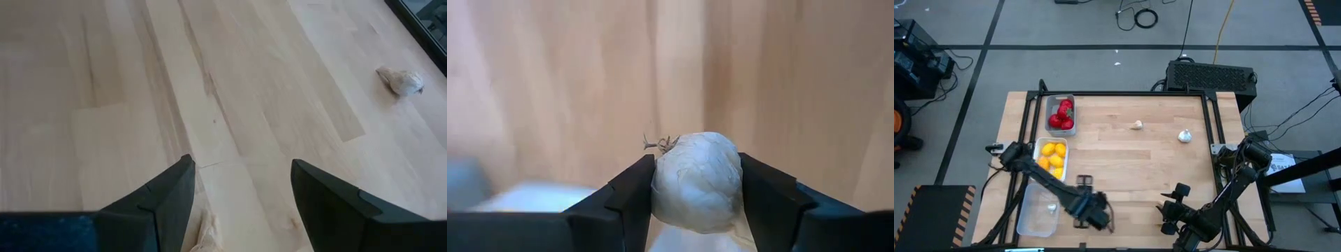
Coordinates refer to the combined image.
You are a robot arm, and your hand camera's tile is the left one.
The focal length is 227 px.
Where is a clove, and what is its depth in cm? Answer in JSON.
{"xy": [401, 80], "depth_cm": 34.3}
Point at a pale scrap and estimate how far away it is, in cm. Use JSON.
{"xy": [204, 234], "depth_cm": 18.6}
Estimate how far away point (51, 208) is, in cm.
16.2
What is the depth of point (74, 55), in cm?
21.9
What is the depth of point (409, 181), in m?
0.287
